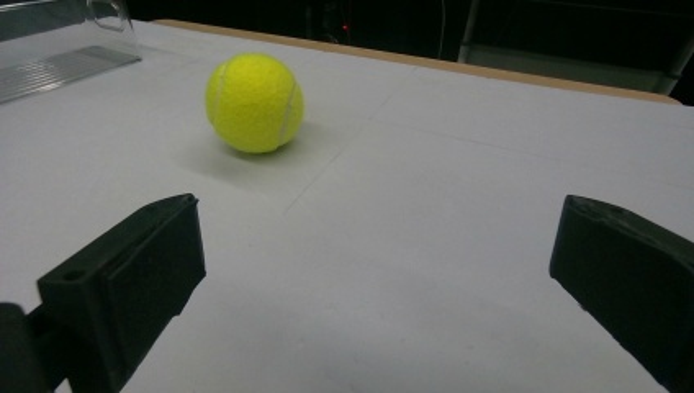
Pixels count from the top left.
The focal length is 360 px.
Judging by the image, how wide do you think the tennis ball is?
To grasp the tennis ball, the gripper must open about 0.061 meters.
